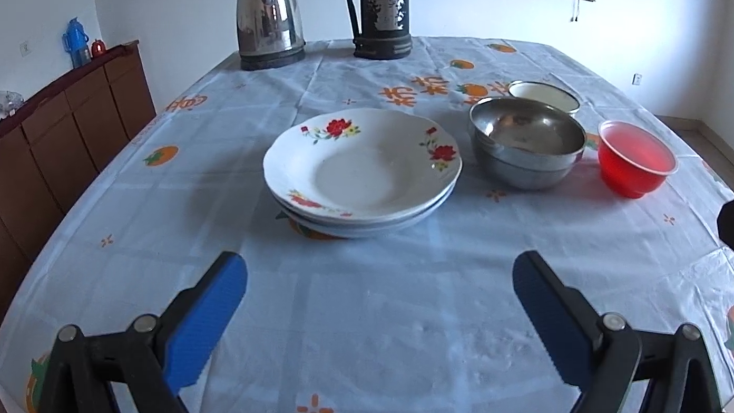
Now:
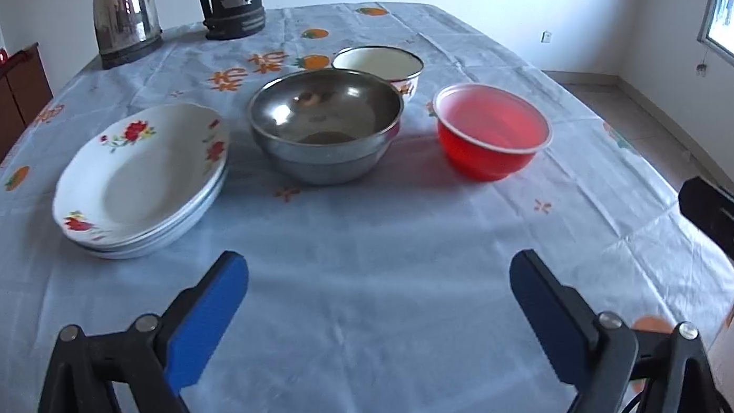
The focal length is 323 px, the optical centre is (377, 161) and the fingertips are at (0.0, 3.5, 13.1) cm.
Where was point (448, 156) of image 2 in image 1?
[606, 176]
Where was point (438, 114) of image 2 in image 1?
[603, 140]
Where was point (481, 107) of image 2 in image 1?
[629, 138]
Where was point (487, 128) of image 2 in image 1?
[635, 154]
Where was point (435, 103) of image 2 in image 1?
[598, 132]
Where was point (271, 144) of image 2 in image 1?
[496, 152]
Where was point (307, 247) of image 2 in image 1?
[524, 236]
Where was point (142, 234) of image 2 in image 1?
[395, 215]
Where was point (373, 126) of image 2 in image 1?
[561, 148]
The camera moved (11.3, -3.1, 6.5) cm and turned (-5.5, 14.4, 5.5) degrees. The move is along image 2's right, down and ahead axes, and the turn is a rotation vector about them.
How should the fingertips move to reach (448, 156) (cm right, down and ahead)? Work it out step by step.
Match in image 1: (606, 176)
Lens distortion: too large to triangulate
Estimated depth ≈ 28.7 cm
Right of the camera = (x − centre x) × depth / focal length = (448 − 377) × 28.7 / 323 = 6.3 cm
Down from the camera = (y − centre y) × depth / focal length = (156 − 161) × 28.7 / 323 = -0.4 cm
Offset = (right, down, depth) − fingertips = (6.3, -0.4, 28.7) − (0.0, 3.5, 13.1) = (6.3, -3.9, 15.6) cm
If I closed now, would that point be between the fingertips? no
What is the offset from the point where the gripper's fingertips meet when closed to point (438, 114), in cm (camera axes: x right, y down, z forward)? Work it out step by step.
Match in image 1: (603, 140)
Lens distortion: too large to triangulate
Estimated depth ≈ 26.6 cm
Right of the camera ≈ 5.1 cm
Down from the camera ≈ -4.0 cm
Offset = (right, down, depth) − fingertips = (5.1, -4.0, 26.6) − (0.0, 3.5, 13.1) = (5.1, -7.5, 13.5) cm
If I closed now, would that point be between the fingertips? no
